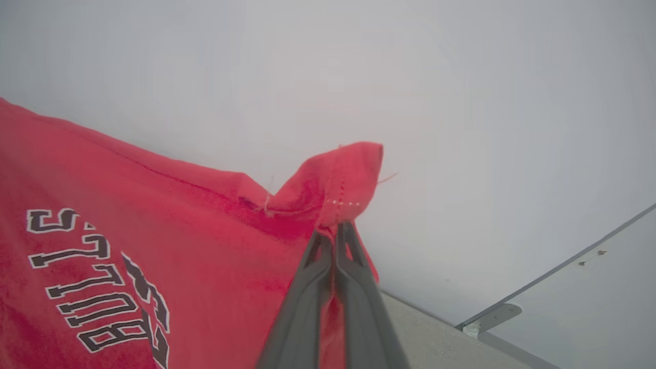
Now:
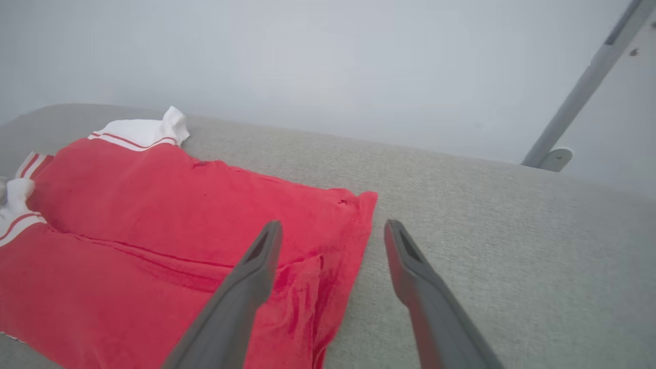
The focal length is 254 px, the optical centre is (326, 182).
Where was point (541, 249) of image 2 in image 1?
out of view
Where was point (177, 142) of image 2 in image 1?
hidden
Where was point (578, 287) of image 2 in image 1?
out of view
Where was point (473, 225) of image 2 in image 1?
out of view
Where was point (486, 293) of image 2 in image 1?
out of view
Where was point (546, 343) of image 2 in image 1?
out of view
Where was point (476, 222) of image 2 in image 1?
out of view
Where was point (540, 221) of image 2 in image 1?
out of view
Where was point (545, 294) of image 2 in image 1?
out of view
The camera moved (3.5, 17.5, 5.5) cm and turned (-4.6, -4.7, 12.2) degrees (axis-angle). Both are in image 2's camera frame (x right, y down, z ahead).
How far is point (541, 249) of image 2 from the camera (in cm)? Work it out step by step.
In image 1: out of view, so can't triangulate
Depth by eye: about 23.6 cm
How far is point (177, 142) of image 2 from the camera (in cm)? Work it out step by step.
In image 1: hidden, so can't triangulate
Depth by eye: about 34.3 cm
